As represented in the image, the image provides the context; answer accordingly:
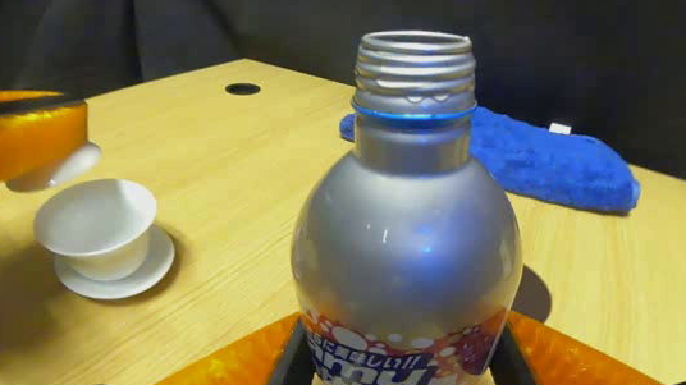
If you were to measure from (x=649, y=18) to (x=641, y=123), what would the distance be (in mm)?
158

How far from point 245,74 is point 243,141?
0.934 feet

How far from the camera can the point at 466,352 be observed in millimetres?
100

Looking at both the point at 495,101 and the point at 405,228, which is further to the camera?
the point at 495,101

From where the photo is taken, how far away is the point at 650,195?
409mm

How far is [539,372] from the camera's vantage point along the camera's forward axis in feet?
0.33

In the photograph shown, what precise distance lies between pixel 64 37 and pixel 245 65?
1.365 ft

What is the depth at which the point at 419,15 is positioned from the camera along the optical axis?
1.645ft

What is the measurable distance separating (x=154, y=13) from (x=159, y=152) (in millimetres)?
563

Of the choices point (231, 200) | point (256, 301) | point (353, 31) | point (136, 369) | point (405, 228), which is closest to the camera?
point (405, 228)

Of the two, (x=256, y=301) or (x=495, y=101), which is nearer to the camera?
(x=256, y=301)

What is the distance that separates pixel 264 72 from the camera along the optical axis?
0.69 m

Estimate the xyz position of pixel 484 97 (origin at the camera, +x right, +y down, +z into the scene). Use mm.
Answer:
(195, -146, 529)

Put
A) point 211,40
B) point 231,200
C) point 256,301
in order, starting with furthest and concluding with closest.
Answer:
1. point 211,40
2. point 231,200
3. point 256,301

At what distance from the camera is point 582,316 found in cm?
25.9

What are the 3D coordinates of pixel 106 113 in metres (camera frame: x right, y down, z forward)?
(-0.352, -0.116, 0.523)

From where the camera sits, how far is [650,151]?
0.43 meters

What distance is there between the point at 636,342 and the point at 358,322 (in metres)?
0.26

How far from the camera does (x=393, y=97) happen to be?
0.265 ft

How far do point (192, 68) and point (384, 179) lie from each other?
2.789ft

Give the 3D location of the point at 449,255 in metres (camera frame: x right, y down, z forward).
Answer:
(0.023, 0.016, 0.086)

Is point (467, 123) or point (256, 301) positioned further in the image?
point (256, 301)

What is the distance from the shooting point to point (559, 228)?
1.181 feet
